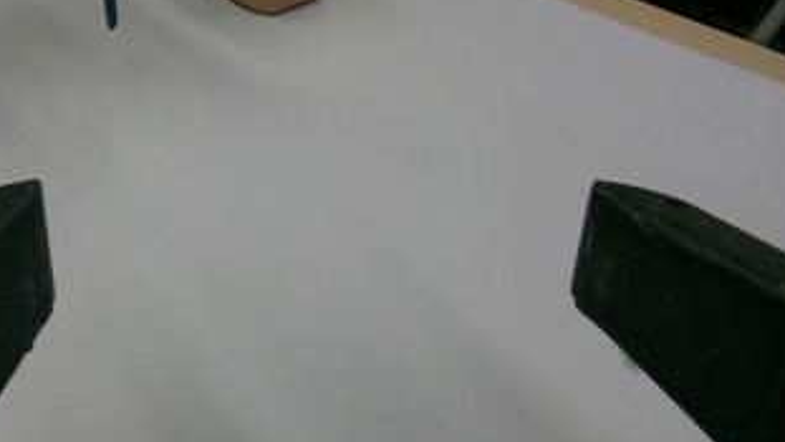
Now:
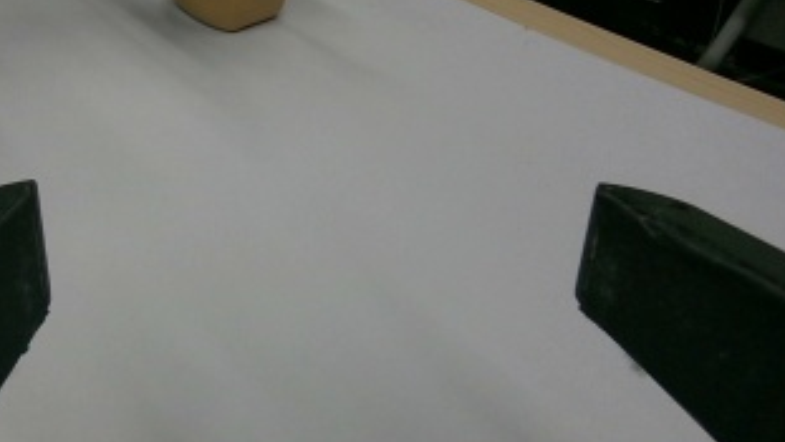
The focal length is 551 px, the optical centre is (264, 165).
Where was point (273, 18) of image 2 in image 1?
[314, 0]
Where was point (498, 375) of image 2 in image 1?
[583, 391]
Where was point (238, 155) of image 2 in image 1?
[285, 146]
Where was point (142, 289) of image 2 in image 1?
[191, 291]
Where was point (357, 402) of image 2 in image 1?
[429, 420]
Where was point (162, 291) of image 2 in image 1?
[212, 294]
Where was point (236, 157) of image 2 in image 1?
[282, 149]
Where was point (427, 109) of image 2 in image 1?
[484, 97]
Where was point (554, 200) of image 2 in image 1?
hidden
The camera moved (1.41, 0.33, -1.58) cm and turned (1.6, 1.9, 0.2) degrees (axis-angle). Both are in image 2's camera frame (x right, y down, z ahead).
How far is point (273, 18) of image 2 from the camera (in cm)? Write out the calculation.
In image 1: (314, 0)
Lens distortion: small
Without the rotation = (314, 0) rotated by (-1.6, -1.9, -0.2) degrees = (295, 17)
Shift in x = 295 − 273 = 22 px
Pixels from centre = 295 − 264 = 31 px
Depth = (focal length × move right − pixels from centre × move ahead) / shift = (551 × 1.41 − 31 × (-1.58)) / 22 = (776.91 − (-48.98)) / 22 = 825.89 / 22 = 37.5 cm
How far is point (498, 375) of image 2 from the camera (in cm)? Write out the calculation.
In image 1: (583, 391)
Lens distortion: small
Without the rotation = (583, 391) rotated by (-1.6, -1.9, -0.2) degrees = (563, 404)
Shift in x = 563 − 498 = 65 px
Pixels from centre = 563 − 264 = 299 px
Depth = (focal length × move right − pixels from centre × move ahead) / shift = (551 × 1.41 − 299 × (-1.58)) / 65 = (776.91 − (-472.42)) / 65 = 1249.33 / 65 = 19.2 cm
